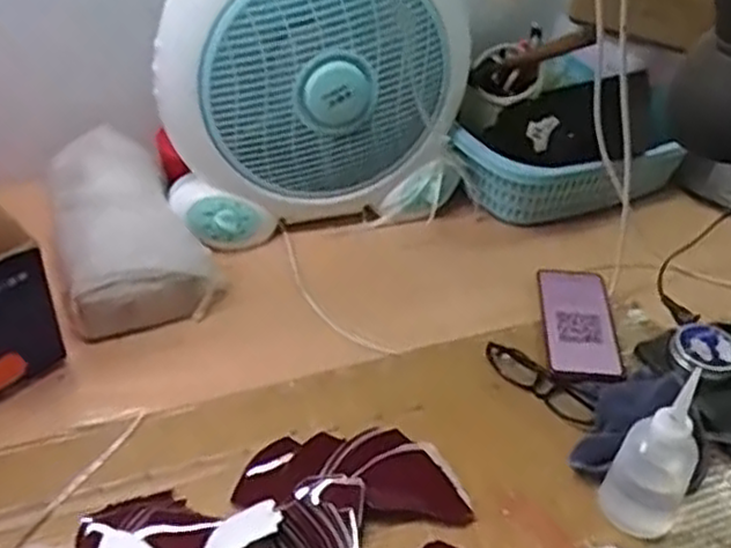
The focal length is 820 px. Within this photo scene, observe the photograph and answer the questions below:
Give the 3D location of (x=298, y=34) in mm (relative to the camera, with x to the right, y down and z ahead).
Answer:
(-67, -242, 828)

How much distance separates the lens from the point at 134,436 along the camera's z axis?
29.43 inches

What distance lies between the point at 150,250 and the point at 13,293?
0.24 metres

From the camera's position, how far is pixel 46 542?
0.67 m

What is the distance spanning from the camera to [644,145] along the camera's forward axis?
1.00m

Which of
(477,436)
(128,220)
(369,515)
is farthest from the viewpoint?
(128,220)

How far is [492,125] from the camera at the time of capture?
101.0 cm

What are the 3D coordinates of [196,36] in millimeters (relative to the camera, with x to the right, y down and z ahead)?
(-179, -252, 877)

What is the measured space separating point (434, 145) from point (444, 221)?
10.8cm

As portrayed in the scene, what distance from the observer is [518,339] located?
85.4 cm

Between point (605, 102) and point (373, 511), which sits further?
point (605, 102)

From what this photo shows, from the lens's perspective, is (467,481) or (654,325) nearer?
(467,481)

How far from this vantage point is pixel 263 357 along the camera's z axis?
900 mm

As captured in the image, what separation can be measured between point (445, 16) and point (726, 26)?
1.131 ft

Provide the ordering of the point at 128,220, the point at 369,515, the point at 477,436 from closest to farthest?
the point at 369,515, the point at 477,436, the point at 128,220

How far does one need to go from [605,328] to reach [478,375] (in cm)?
16.3

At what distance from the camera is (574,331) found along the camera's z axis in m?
0.87

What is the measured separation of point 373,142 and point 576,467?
430mm

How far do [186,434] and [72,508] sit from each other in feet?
0.37

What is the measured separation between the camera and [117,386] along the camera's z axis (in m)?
0.83

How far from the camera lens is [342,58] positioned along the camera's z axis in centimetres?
84.2

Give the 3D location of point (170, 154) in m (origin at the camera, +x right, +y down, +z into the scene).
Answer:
(-0.217, -0.133, 0.924)
